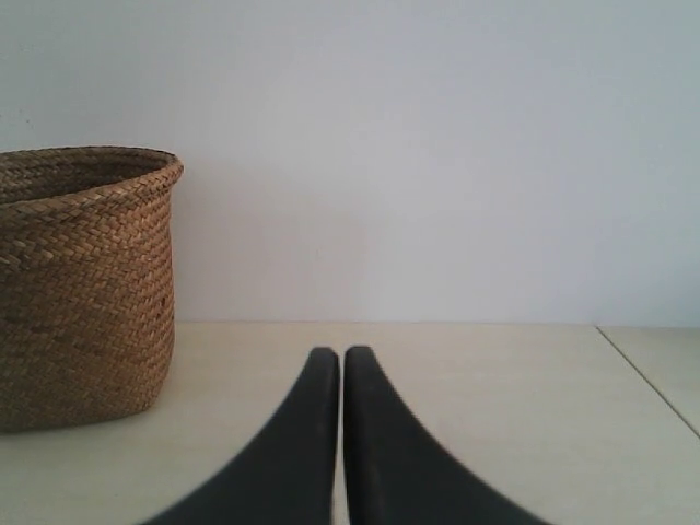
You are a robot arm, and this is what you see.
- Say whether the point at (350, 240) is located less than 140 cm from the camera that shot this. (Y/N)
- Y.
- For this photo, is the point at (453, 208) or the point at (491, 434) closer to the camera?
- The point at (491, 434).
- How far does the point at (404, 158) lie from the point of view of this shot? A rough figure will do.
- Roughly 64 cm.
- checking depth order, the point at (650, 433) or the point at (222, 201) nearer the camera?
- The point at (650, 433).
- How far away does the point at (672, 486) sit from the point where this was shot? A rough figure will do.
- Roughly 46 cm.
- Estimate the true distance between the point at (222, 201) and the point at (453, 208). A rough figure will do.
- Roughly 28 cm.
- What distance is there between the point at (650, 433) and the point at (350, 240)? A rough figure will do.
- Roughly 38 cm.
